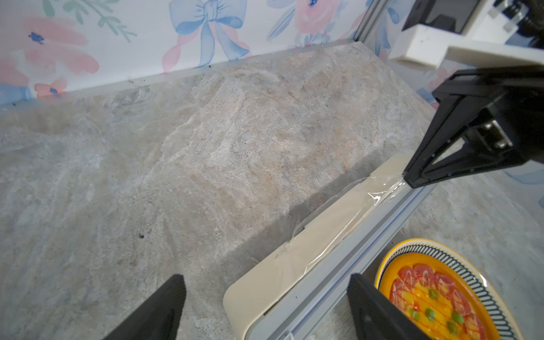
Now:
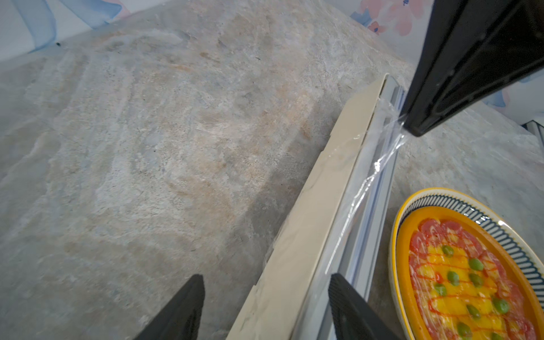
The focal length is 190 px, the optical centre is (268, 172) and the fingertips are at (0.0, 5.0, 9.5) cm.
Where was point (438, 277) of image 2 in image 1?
[416, 306]
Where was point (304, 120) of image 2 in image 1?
[347, 158]
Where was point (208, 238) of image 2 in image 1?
[260, 204]
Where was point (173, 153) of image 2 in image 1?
[254, 148]
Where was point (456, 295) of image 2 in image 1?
[429, 327]
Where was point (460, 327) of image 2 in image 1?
out of view
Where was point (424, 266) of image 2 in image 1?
[406, 293]
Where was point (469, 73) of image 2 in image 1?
[453, 160]
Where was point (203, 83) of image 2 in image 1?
[284, 111]
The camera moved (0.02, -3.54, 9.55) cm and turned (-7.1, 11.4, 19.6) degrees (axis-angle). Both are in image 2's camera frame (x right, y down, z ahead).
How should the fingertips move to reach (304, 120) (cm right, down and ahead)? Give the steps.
Same point in image 1: (347, 158)
Lens distortion: small
Without the rotation = (347, 158) rotated by (7.1, -11.4, -19.6) degrees = (295, 117)
Parallax in x = 295 − 304 = -9 px, too small to triangulate
Depth ≈ 26.7 cm
Right of the camera ≈ 5.1 cm
Down from the camera ≈ -6.9 cm
From the fingertips = (right, down, depth) − fingertips = (5.1, -6.9, 26.7) − (0.0, 5.0, 9.5) = (5.1, -11.9, 17.2) cm
Between the fingers? no
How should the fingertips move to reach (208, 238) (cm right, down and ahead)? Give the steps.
Same point in image 1: (260, 204)
Lens distortion: small
Without the rotation = (260, 204) rotated by (7.1, -11.4, -19.6) degrees = (230, 188)
Parallax in y = 188 − 238 = -50 px
Pixels from centre = 188 − 172 = 16 px
Depth = (focal length × move down − pixels from centre × move ahead) / parallax = (190 × (-3.54) − 16 × 9.55) / (-50) = (-672.6 − 152.8) / (-50) = -825.4 / (-50) = 16.5 cm
Right of the camera ≈ -5.2 cm
Down from the camera ≈ 5.3 cm
From the fingertips = (right, down, depth) − fingertips = (-5.2, 5.3, 16.5) − (0.0, 5.0, 9.5) = (-5.2, 0.3, 7.0) cm
Between the fingers? no
